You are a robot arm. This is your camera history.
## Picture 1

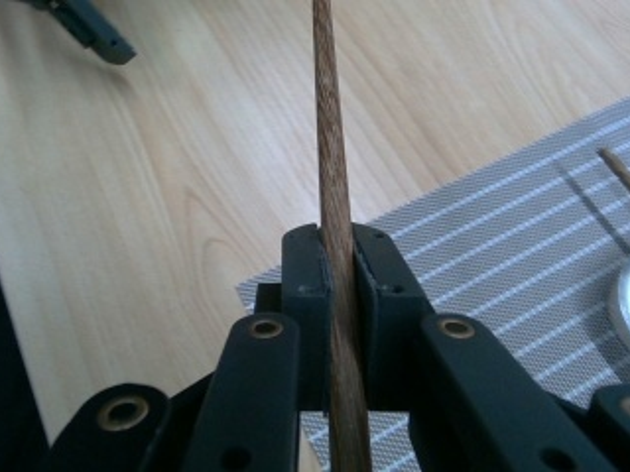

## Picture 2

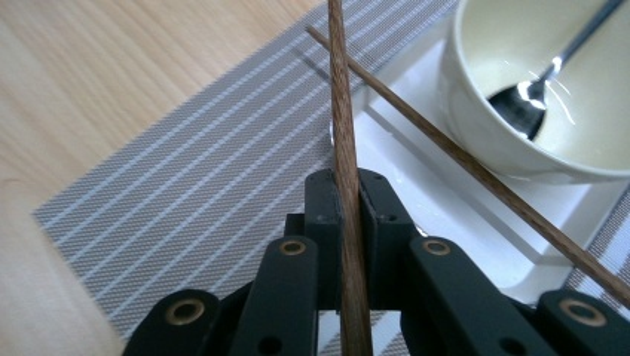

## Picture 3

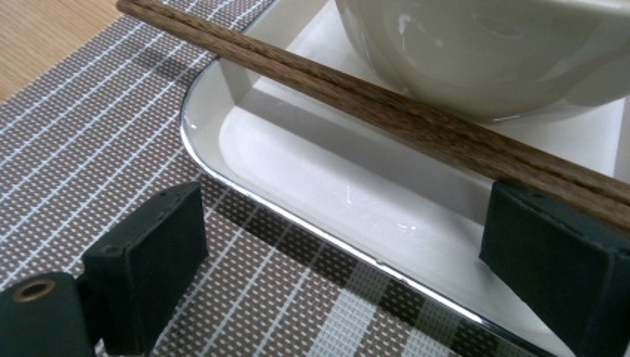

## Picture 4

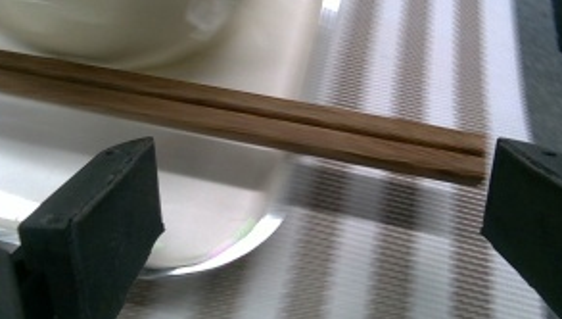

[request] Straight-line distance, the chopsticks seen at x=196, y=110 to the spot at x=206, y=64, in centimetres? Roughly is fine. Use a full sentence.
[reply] Between the chopsticks seen at x=196, y=110 and the spot at x=206, y=64, the distance is 4 centimeters.
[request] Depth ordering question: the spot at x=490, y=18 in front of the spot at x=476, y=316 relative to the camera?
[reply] nope
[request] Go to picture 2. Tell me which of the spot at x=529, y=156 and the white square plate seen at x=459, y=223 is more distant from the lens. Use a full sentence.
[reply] Of the spot at x=529, y=156 and the white square plate seen at x=459, y=223, the one farther from the camera is the white square plate seen at x=459, y=223.
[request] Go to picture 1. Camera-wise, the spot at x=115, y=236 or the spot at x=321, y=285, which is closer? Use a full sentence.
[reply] The nearer to the camera, of the spot at x=115, y=236 and the spot at x=321, y=285, is the spot at x=321, y=285.
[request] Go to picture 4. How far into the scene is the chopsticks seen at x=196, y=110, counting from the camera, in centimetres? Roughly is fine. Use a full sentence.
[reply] The camera's distance to the chopsticks seen at x=196, y=110 comes out to 12 centimeters.
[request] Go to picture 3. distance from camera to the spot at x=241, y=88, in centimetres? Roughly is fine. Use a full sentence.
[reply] Relative to the camera, the spot at x=241, y=88 sits at a depth of 13 centimeters.
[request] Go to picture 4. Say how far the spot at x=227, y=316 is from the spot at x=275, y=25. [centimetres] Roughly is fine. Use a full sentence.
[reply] A straight line from the spot at x=227, y=316 to the spot at x=275, y=25 would be 11 centimeters long.
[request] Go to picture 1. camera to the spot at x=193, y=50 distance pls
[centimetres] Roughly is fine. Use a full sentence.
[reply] The spot at x=193, y=50 appears at a camera distance of 25 centimeters.
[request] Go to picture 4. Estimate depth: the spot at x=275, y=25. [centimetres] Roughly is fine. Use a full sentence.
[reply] In camera coordinates, the spot at x=275, y=25 has a depth of 16 centimeters.
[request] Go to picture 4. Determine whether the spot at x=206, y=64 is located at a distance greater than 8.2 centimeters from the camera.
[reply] yep
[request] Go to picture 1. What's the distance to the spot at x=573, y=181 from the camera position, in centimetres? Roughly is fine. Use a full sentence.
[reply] From where the picture was taken, the spot at x=573, y=181 is about 24 centimeters away.
